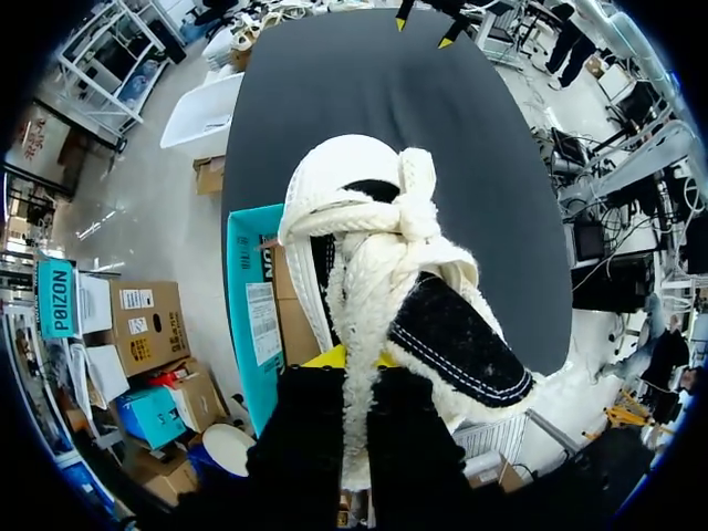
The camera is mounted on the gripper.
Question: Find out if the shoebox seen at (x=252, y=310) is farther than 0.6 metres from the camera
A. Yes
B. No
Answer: B

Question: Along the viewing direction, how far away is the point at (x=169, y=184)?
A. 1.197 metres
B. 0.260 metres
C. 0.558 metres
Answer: A

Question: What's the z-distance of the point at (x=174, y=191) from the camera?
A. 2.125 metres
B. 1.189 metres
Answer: B

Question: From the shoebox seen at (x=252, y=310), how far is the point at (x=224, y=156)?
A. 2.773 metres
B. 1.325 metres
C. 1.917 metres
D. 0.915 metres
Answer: D

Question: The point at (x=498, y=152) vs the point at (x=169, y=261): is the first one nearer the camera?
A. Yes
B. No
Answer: A

